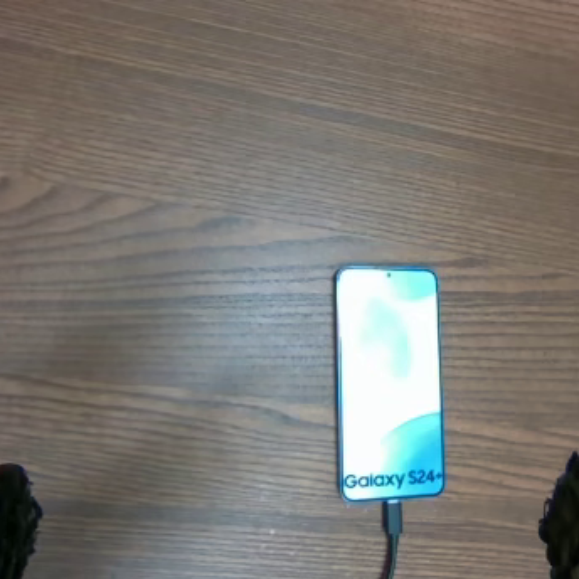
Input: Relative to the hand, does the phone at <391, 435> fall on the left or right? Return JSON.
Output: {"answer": "right"}
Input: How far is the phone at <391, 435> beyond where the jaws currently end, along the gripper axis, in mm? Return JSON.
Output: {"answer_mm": 223}
